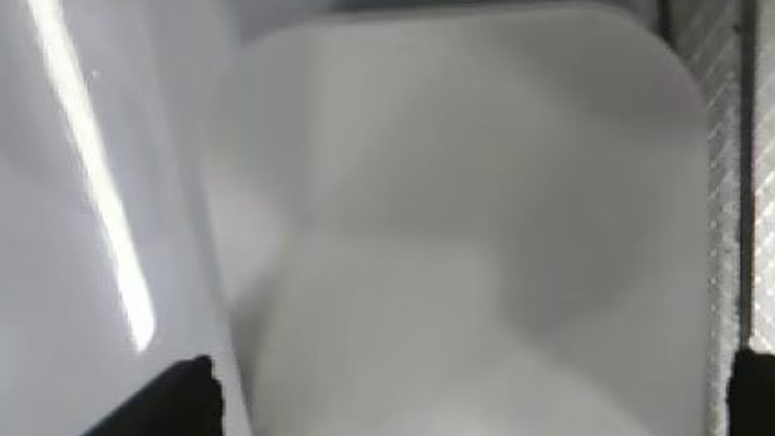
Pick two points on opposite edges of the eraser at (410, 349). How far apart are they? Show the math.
Actual span ~ 6.1 cm
Edges: (237, 349), (704, 349)
Span in pixels = 704 - 237 = 467 px
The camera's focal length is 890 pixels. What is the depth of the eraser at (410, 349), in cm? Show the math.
Depth = focal length * actual span / span in pixels = 890 * 6.1 / 467 = 11.6 cm
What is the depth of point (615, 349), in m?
0.11
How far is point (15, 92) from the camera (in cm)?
14.5
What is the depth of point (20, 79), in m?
0.14
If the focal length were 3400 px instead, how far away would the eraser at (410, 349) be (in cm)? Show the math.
Depth = focal length * actual span / span in pixels = 3400 * 6.1 / 467 = 44.4 cm
